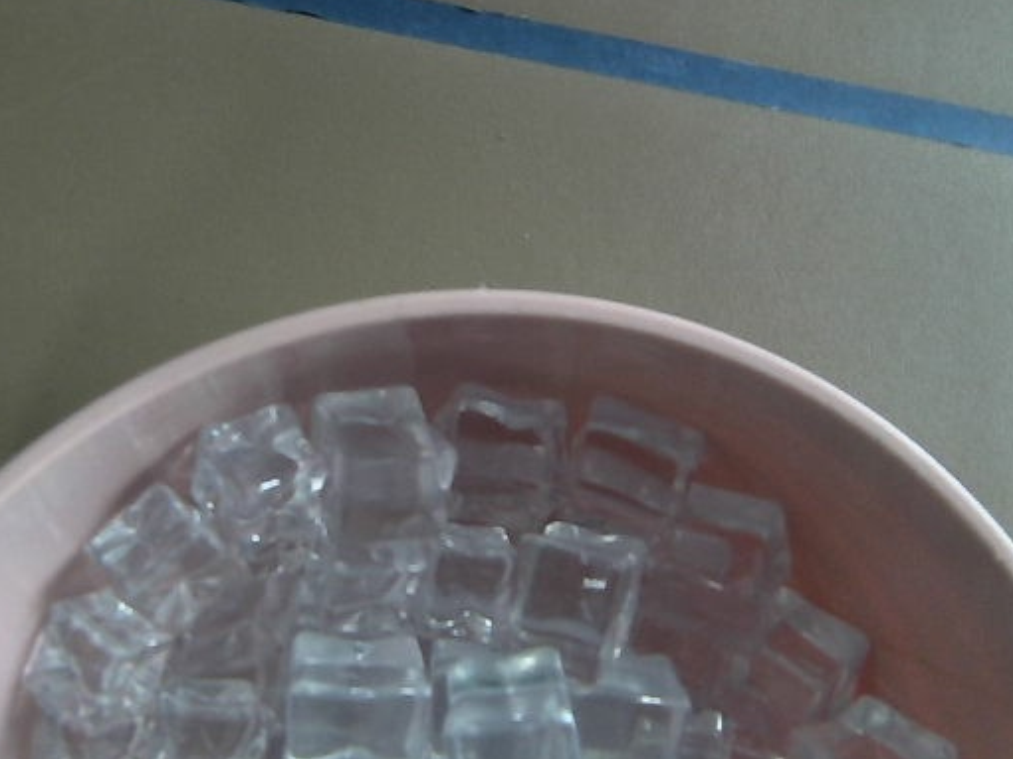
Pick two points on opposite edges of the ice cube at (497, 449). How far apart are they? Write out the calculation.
Actual size ~ 2.5 cm
Endpoints: (482, 523), (508, 397)
Size in pixels = sqrt((508 - 482)**2 + (523 - 397)**2) = 129 px
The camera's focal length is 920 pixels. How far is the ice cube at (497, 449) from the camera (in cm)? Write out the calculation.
Depth = focal length * actual size / size in pixels = 920 * 2.5 / 129 = 17.8 cm
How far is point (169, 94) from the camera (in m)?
0.224
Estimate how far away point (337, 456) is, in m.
0.173
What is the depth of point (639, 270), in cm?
23.2
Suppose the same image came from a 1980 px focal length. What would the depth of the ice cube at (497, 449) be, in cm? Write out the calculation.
Depth = focal length * actual size / size in pixels = 1980 * 2.5 / 129 = 38.4 cm
